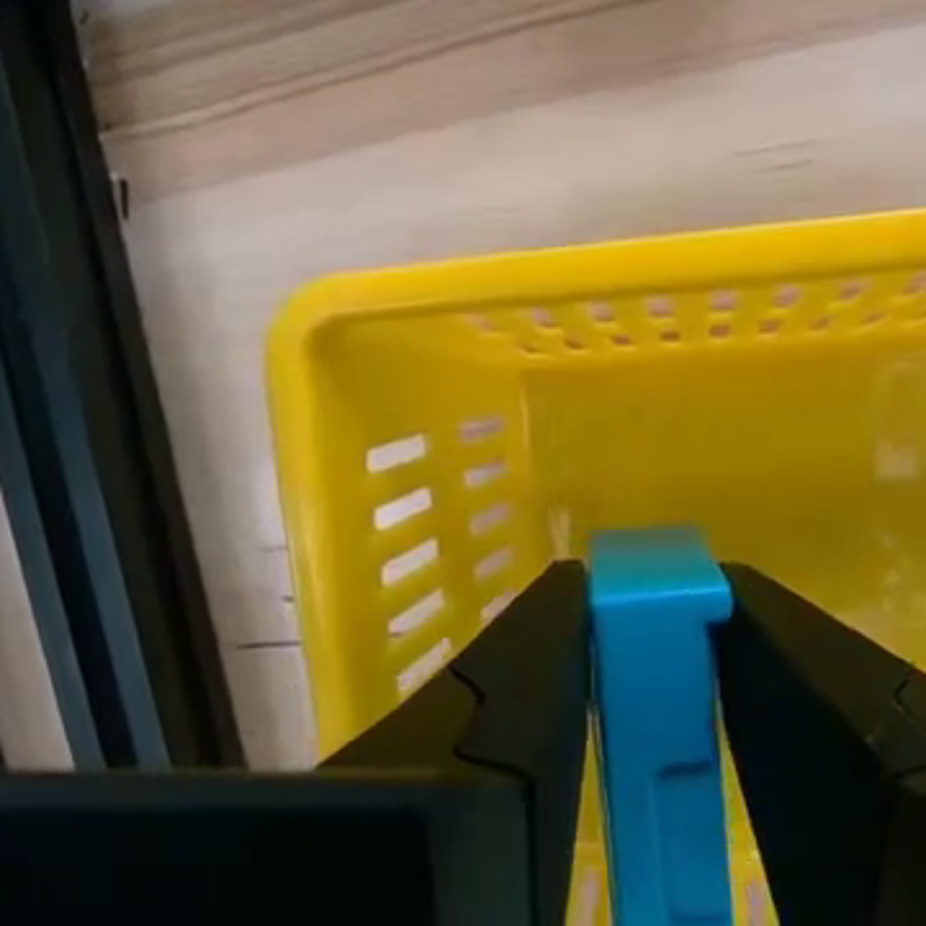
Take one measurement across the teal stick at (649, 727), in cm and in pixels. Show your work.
Real size ~ 1.3 cm
Edge pixels: (600, 727), (713, 727)
Size in the image = 713 - 600 = 113 px
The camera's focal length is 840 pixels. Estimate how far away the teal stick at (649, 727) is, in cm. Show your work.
Depth = focal length * real size / size in the image = 840 * 1.3 / 113 = 9.7 cm
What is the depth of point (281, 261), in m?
0.144
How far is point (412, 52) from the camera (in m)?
0.135
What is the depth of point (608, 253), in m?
0.081
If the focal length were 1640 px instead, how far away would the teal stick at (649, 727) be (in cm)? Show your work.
Depth = focal length * real size / size in the image = 1640 * 1.3 / 113 = 18.9 cm
